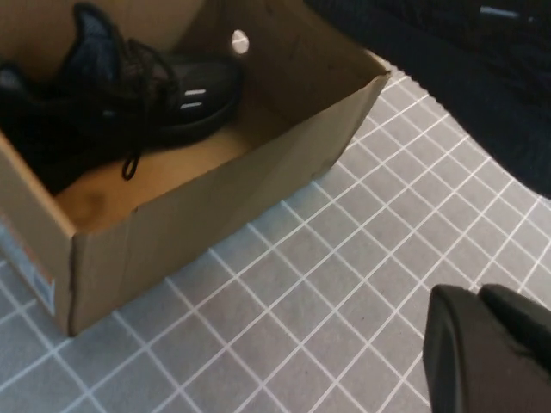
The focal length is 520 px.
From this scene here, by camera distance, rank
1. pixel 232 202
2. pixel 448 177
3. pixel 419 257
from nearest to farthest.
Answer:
pixel 232 202 < pixel 419 257 < pixel 448 177

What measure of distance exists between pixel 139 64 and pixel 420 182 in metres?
0.333

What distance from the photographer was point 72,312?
1.112ft

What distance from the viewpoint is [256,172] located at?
39.1 centimetres

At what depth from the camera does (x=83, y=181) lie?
0.450m

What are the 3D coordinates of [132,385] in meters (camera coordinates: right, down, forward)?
(-0.098, 0.118, 0.369)

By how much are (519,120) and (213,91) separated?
287 mm

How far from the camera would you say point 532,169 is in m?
0.282

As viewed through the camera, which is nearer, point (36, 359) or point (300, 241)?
point (36, 359)

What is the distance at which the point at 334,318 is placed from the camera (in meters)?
0.453

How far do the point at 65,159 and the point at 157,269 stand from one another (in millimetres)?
122

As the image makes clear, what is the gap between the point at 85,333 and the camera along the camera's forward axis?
37.9 cm

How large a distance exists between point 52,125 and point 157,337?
0.594 feet

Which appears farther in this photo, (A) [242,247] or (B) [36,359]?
(A) [242,247]

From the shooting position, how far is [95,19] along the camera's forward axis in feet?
1.309

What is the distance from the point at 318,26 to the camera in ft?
1.622

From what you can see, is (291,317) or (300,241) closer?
(291,317)

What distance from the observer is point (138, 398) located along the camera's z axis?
36.5 cm

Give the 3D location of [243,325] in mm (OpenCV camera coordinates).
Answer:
(-23, 87, 422)

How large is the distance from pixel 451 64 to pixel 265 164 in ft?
0.505

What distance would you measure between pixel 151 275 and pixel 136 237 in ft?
0.254

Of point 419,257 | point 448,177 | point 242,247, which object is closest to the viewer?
point 242,247

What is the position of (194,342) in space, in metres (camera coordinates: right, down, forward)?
(-0.060, 0.095, 0.401)
